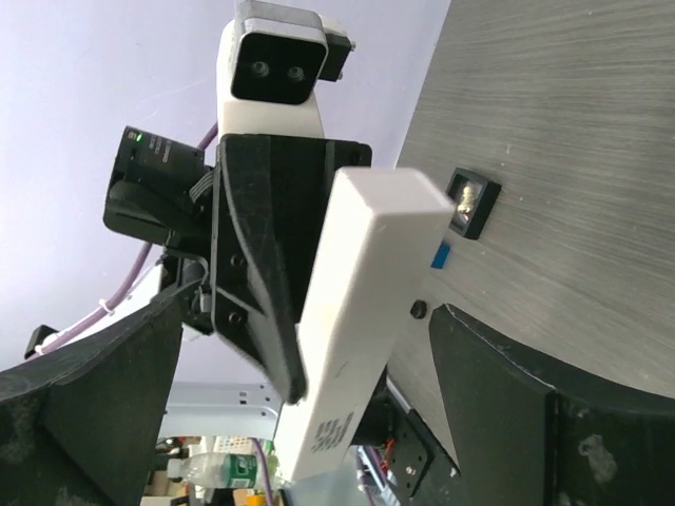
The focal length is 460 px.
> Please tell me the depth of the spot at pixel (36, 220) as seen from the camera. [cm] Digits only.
67.2
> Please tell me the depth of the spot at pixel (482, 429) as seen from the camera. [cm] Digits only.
10.1
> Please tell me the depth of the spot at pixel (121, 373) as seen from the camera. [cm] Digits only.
9.6
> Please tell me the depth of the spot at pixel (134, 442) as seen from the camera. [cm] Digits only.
10.3
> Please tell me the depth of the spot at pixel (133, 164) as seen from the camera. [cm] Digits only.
27.0
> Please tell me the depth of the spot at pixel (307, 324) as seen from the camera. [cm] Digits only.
16.3
